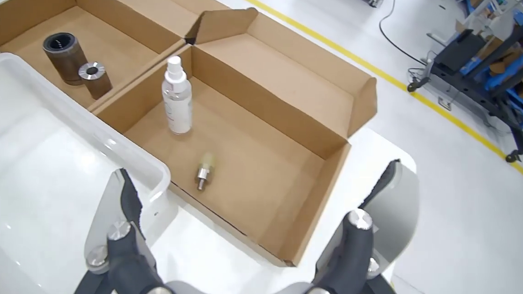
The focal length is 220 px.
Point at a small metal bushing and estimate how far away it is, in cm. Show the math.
Location: (94, 80)
Opposite edges: (85, 85), (106, 72)
Span in pixels = sqrt((106 - 85)**2 + (85 - 72)**2) = 25 px
Real span ~ 3.8 cm
Depth = focal length * real span / span in pixels = 220 * 3.8 / 25 = 33.4 cm
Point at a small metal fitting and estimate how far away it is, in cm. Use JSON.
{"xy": [203, 170], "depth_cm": 32.6}
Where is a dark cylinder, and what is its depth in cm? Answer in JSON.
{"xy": [63, 59], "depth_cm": 32.3}
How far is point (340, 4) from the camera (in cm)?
202.3
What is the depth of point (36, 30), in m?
0.403
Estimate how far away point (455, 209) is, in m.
1.161
